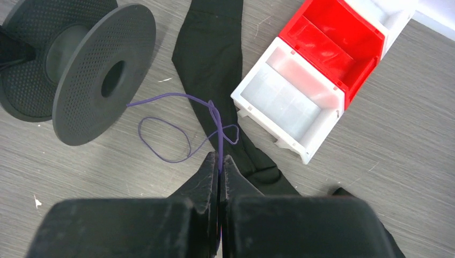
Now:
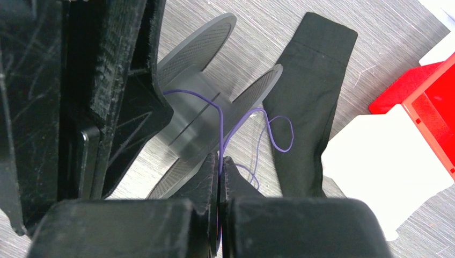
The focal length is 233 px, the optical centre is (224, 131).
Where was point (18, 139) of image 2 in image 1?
out of view
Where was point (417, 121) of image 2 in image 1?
[296, 47]
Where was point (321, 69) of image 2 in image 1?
[217, 27]
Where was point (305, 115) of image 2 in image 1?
[211, 68]
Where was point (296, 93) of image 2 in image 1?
[201, 52]
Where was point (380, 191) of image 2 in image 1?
[301, 123]
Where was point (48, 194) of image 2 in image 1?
out of view
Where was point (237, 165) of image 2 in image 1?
[165, 123]
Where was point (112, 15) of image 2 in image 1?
out of view
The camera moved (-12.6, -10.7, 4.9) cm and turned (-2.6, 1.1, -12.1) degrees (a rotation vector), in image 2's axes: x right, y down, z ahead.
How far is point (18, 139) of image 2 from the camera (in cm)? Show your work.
Same point in image 1: out of view, so can't triangulate
Depth by eye: about 5.1 cm
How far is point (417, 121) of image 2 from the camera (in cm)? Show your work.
Same point in image 1: (296, 47)
Lens distortion: small
Without the rotation = (296, 47) rotated by (2.6, -1.1, 12.1) degrees = (309, 52)
Shift in x = 309 - 417 = -108 px
Pixels from centre = 309 - 224 = 85 px
Depth = (focal length * move right - pixels from centre * move ahead) / shift = (233 * (-12.6) - 85 * 4.9) / (-108) = (-2935.8 - 416.5) / (-108) = -3352.3 / (-108) = 31.0 cm
